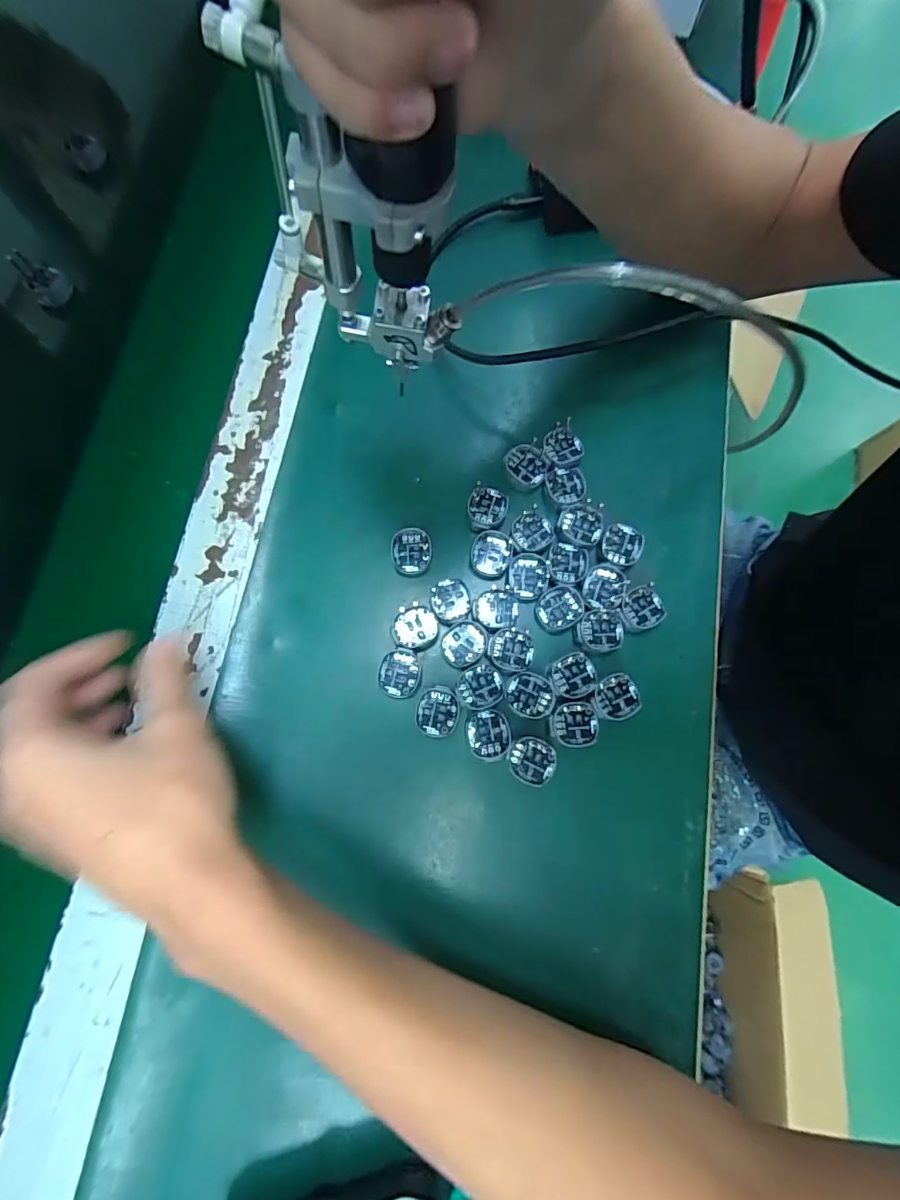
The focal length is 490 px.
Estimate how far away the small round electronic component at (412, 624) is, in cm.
29.2
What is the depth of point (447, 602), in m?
0.299
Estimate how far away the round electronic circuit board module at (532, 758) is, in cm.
27.8
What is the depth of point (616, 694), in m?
0.283
